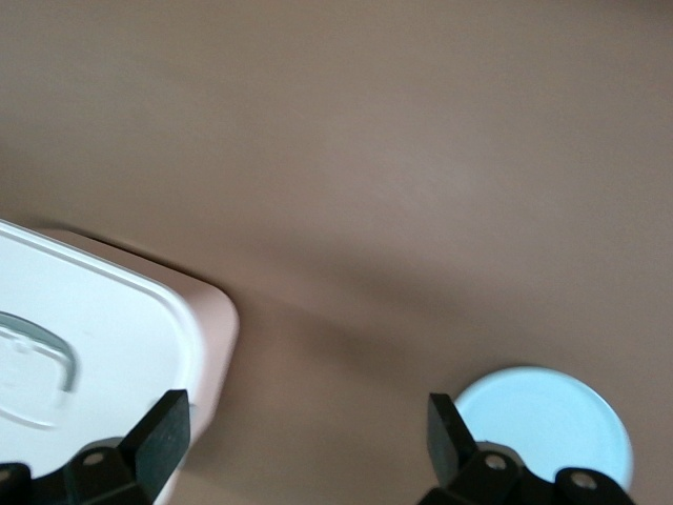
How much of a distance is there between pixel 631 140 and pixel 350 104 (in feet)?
0.939

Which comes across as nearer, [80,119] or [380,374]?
[380,374]

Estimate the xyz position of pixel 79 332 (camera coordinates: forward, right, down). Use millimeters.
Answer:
(351, -226, 69)

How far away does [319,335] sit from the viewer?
47.4 centimetres

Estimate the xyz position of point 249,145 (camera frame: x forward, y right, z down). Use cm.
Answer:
(46.9, -10.3, -12.5)

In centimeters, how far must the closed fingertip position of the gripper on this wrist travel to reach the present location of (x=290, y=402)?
34.8

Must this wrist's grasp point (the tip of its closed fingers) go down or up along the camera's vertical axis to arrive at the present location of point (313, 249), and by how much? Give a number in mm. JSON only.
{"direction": "up", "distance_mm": 65}

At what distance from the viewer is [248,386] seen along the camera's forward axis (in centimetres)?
49.6

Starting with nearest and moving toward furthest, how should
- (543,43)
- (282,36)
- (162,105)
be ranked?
(543,43)
(282,36)
(162,105)

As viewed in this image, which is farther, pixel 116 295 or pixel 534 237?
pixel 534 237

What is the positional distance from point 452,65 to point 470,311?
26.2cm

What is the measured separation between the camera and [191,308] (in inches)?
13.67

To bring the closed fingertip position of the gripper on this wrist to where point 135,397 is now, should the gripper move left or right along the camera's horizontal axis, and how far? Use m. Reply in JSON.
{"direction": "left", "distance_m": 0.166}

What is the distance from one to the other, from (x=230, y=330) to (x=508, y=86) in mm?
395

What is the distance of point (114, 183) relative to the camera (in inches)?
19.76

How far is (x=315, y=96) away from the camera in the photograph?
45.1 centimetres

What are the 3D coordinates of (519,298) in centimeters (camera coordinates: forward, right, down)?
(43.3, 19.3, 4.7)

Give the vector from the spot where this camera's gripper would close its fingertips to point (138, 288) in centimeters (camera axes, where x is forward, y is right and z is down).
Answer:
(17.3, -15.6, -3.1)

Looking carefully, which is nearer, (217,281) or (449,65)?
(449,65)

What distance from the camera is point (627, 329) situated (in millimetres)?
417

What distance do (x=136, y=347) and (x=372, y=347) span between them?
9.63 inches

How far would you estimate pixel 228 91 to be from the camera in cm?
46.8

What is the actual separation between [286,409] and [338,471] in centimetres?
9.6

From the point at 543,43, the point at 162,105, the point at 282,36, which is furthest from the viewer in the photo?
the point at 162,105

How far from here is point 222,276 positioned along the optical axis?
488 millimetres

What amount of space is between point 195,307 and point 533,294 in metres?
0.341

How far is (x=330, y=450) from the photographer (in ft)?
1.589
